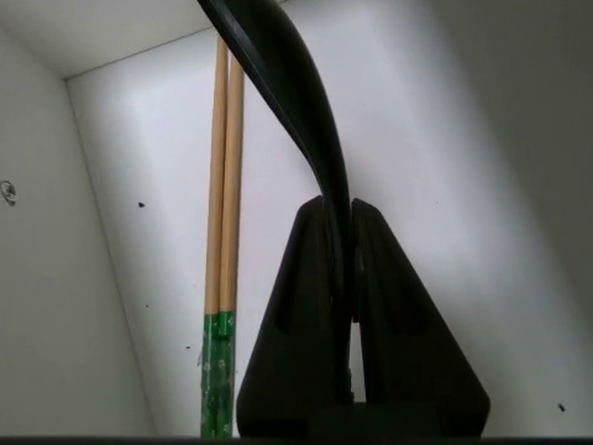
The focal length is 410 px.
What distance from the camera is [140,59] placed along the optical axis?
0.762 ft

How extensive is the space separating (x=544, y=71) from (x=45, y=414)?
0.264 meters

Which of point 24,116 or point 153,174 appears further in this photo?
point 153,174

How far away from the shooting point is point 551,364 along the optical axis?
0.178 metres

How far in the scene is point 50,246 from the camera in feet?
0.549

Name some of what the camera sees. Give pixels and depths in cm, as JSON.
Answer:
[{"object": "black spoon", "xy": [287, 85], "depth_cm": 9.0}]

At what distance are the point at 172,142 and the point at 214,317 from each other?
9.7 centimetres

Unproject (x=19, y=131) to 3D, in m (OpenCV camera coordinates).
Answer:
(-0.119, -0.039, 0.175)

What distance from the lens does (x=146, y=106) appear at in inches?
8.92

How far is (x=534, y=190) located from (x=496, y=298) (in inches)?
2.25

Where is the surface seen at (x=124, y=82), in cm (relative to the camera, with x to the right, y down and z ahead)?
(-9.8, -8.0, 23.1)

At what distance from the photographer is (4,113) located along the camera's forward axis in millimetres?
170

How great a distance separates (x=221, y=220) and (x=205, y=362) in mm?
71

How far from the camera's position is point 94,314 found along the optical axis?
181 mm

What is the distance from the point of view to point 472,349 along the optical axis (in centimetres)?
18.3

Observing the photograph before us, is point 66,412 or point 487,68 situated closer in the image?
point 66,412

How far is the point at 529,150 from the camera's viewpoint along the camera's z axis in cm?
19.8

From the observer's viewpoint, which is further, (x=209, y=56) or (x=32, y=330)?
(x=209, y=56)
